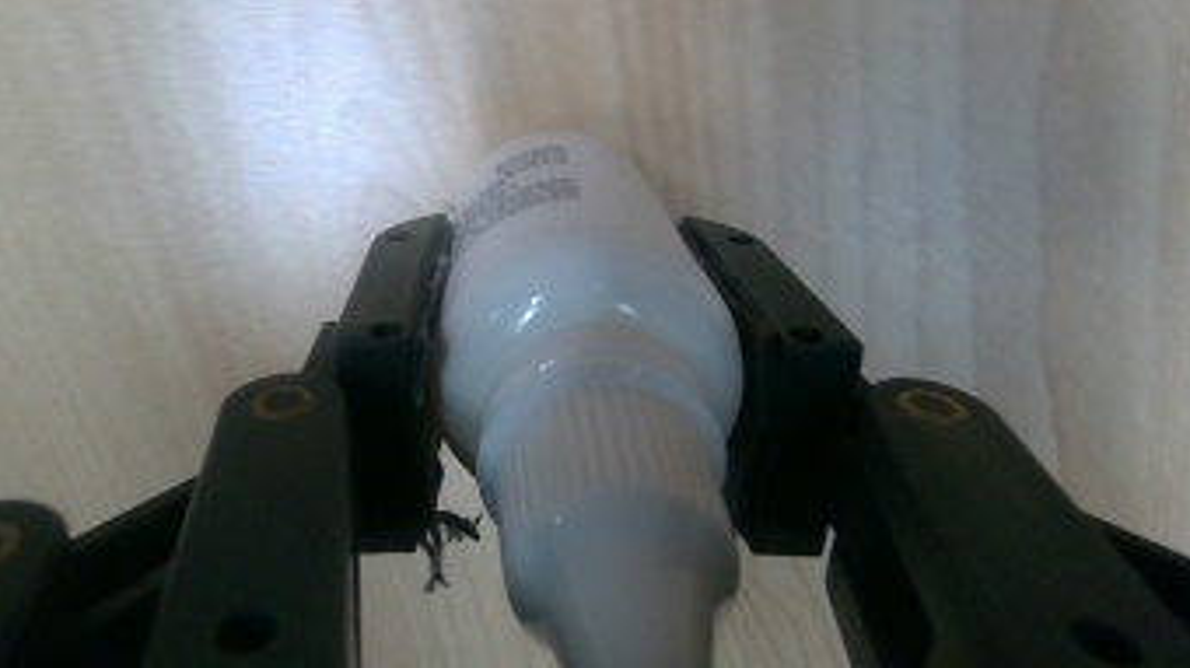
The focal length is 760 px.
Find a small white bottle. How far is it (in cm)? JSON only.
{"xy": [593, 375], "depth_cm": 6.9}
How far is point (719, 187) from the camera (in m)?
0.131
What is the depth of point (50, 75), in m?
0.131
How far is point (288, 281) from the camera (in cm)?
14.1
